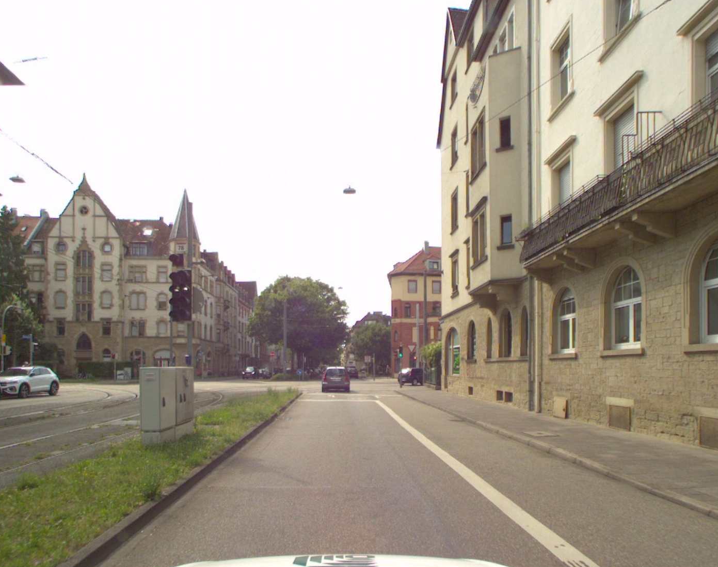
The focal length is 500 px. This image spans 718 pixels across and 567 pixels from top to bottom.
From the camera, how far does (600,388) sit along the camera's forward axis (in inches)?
496

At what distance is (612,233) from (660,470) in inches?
243

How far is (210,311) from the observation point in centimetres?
7393

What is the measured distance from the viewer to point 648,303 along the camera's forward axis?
1099 centimetres

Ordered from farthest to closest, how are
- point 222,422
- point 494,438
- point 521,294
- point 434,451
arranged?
point 521,294 → point 222,422 → point 494,438 → point 434,451

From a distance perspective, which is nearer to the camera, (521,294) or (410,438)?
(410,438)

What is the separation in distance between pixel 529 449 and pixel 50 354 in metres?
65.3

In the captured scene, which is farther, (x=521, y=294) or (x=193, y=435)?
(x=521, y=294)

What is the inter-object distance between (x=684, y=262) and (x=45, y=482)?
11.2 metres

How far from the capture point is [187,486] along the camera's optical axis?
19.6 feet

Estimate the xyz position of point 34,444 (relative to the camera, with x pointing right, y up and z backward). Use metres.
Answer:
(-6.27, -3.05, -8.92)

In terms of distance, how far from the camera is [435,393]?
27.3m

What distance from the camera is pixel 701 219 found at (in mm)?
9730

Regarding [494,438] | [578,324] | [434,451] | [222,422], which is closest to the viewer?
[434,451]

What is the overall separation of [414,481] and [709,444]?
5.82m

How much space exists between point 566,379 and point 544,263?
3387 mm

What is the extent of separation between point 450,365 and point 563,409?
1616 cm

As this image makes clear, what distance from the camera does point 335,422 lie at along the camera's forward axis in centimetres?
1366

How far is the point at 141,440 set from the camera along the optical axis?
8.55 m

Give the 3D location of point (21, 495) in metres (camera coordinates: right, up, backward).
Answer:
(-3.72, -2.27, -4.98)

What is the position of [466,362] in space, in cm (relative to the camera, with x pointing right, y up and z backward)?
(536, -406, -2549)

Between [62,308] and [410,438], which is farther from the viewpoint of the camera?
[62,308]

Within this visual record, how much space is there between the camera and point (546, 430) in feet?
38.9
